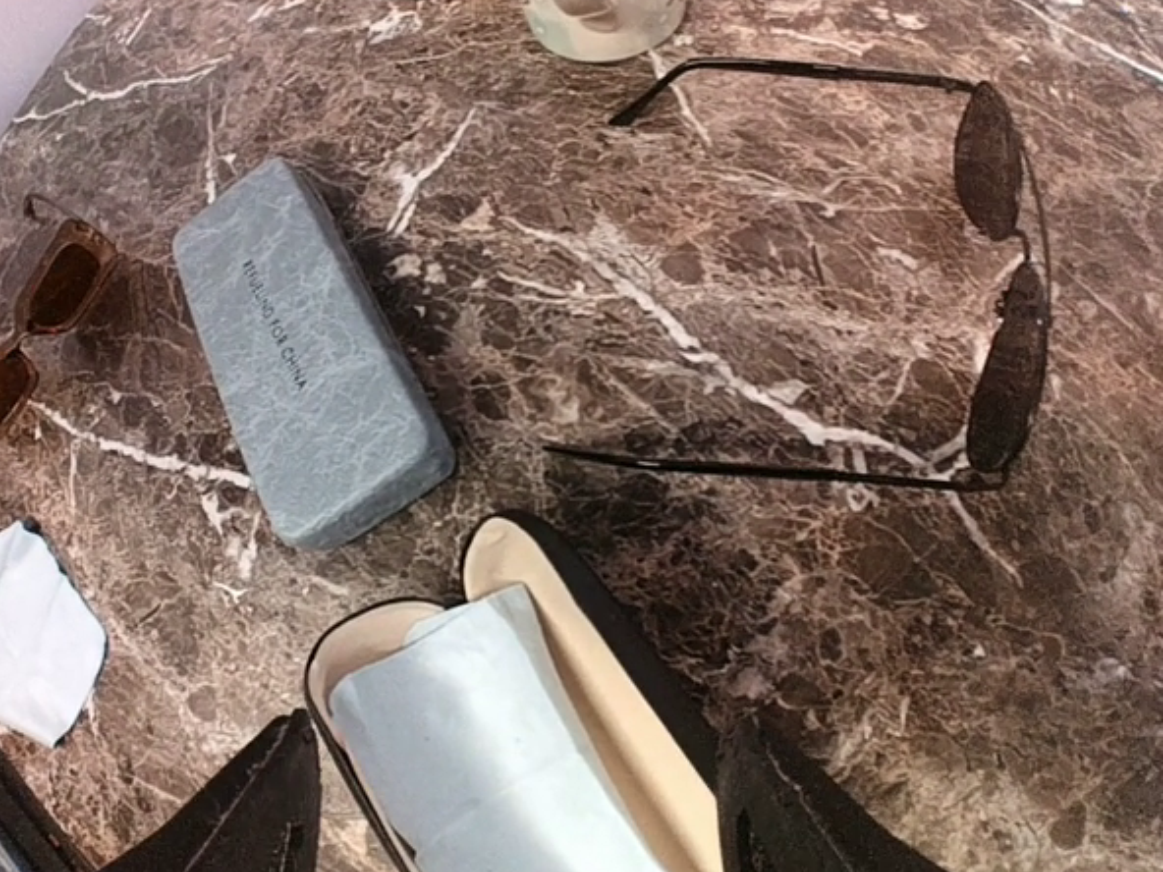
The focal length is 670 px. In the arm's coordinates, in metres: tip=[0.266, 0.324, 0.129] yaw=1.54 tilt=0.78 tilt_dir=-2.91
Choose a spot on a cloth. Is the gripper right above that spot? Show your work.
Cloth: pixel (26, 645)
Spot straight below the gripper: (597, 693)
Gap right in the image ~ -0.302 m
Gap up in the image ~ -0.013 m (measured in the arm's xy plane; from this camera angle, the point appears above the landing spot)
Image right, in the arm's axes = (cos(yaw), sin(yaw)) = (cos(1.54), sin(1.54)) = (0.031, 1.000)
Image up, in the arm's axes = (-sin(yaw), cos(yaw)) = (-1.000, 0.031)
Move = gap right * image right + gap up * image up = -0.302 * (0.031, 1.000) + (-0.013) * (-1.000, 0.031) = (0.004, -0.302) m
Target = tip + move = (0.266, 0.324) + (0.004, -0.302) = (0.270, 0.022) m
Distance to move = sqrt(0.004**2 + (-0.302)**2) = 0.302 m
Lined up (within 0.02 m)? 0.302 >= 0.02, so no
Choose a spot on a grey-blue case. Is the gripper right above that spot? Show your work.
Grey-blue case: pixel (340, 435)
Spot straight below the gripper: (597, 693)
Gap right in the image ~ -0.082 m
Gap up in the image ~ 0.078 m
Image right, in the arm's axes = (cos(yaw), sin(yaw)) = (cos(1.54), sin(1.54)) = (0.031, 1.000)
Image up, in the arm's axes = (-sin(yaw), cos(yaw)) = (-1.000, 0.031)
Move = gap right * image right + gap up * image up = -0.082 * (0.031, 1.000) + 0.078 * (-1.000, 0.031) = (-0.081, -0.080) m
Target = tip + move = (0.266, 0.324) + (-0.081, -0.080) = (0.185, 0.244) m
Distance to move = sqrt((-0.081)**2 + (-0.080)**2) = 0.114 m
Lined up (within 0.02 m)? 0.114 >= 0.02, so no
